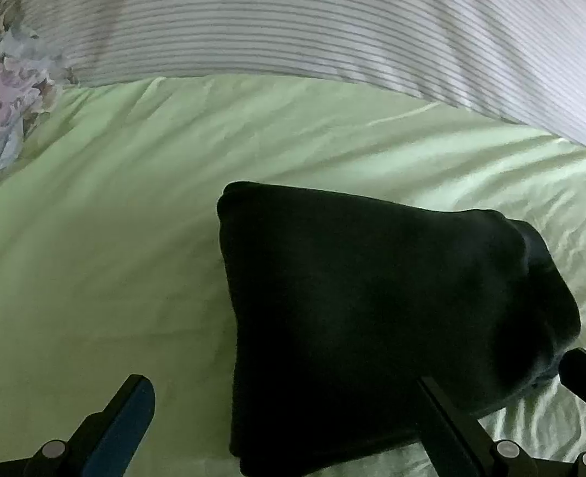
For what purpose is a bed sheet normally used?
Covering a mattress
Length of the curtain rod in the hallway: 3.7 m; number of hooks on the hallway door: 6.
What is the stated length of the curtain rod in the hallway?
3.7 m
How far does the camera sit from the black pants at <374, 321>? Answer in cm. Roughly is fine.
16 cm
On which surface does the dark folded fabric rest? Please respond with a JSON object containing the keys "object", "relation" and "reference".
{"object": "dark folded fabric", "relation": "on", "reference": "light green sheet"}
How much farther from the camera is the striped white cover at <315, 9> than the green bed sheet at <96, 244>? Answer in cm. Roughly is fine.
10 cm
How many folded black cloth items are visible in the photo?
One
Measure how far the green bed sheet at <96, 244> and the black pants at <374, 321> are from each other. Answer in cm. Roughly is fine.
22 cm
